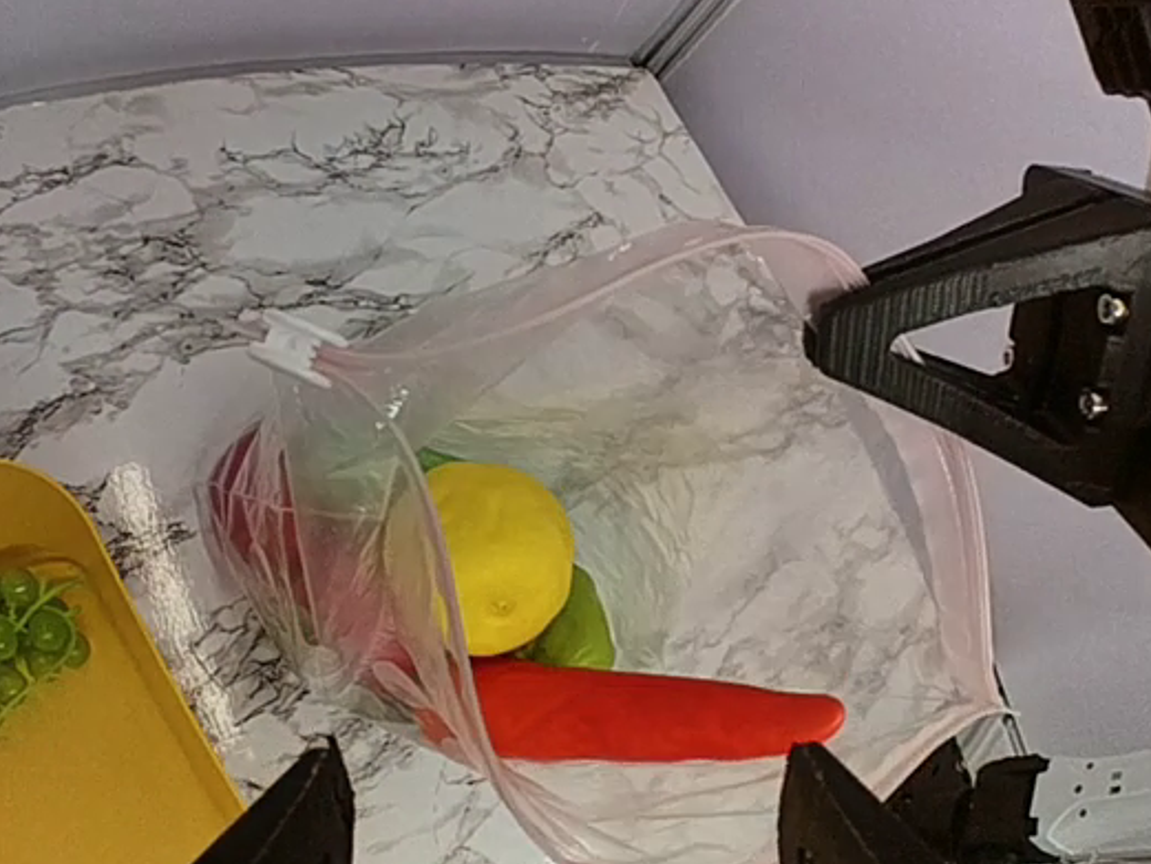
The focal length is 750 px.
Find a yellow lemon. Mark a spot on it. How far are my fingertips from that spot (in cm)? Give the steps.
Where the fingertips would meet: at (564, 787), depth ≈ 9.3 cm
Yellow lemon: at (507, 527), depth ≈ 26.5 cm
Forward = object depth - fingertip depth = 26.5 - 9.3 = 17.2 cm
Right of the fingertips ≈ -1.9 cm
Down from the fingertips ≈ -0.7 cm
Straight-line distance = √(forward² + right² + down²) = √(17.2² + (-1.9)² + (-0.7)²) = 17.3 cm
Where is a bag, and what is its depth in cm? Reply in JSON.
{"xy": [772, 582], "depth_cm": 52.4}
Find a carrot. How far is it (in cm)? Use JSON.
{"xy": [546, 714], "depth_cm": 24.7}
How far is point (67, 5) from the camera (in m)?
0.372
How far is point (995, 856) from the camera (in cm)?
38.4
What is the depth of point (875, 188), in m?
0.624
